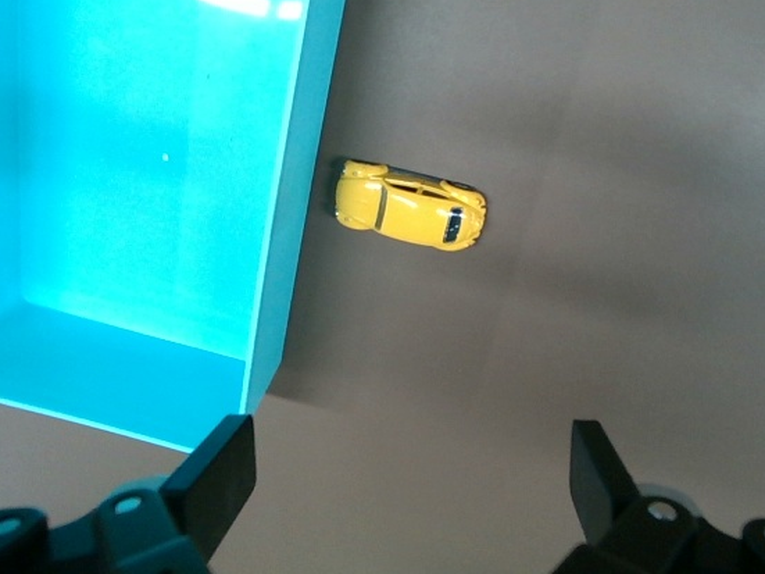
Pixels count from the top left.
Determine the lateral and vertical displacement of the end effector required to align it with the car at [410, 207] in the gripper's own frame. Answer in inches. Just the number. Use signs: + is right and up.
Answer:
-0.6, 2.8
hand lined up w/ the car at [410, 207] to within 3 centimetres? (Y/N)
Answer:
N
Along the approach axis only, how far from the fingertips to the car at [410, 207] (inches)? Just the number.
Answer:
8.1
